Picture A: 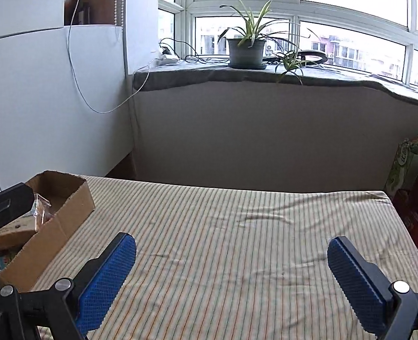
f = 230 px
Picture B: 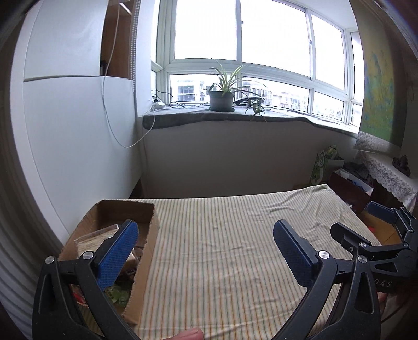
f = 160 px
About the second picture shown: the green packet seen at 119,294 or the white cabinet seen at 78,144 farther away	The white cabinet.
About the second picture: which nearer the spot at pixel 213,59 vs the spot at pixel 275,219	The spot at pixel 275,219.
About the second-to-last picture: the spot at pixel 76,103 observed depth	0.592 m.
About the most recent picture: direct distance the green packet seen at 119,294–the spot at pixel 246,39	1.871 m.
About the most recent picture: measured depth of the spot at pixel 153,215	0.308 m.
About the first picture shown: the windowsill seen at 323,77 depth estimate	0.664 m.
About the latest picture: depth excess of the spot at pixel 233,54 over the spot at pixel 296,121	0.432 m.
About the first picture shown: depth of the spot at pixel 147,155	0.970 m.
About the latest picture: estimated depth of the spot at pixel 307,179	0.978 m.
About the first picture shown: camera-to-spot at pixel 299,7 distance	1.116 m.
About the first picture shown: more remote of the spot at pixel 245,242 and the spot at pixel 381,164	The spot at pixel 381,164.
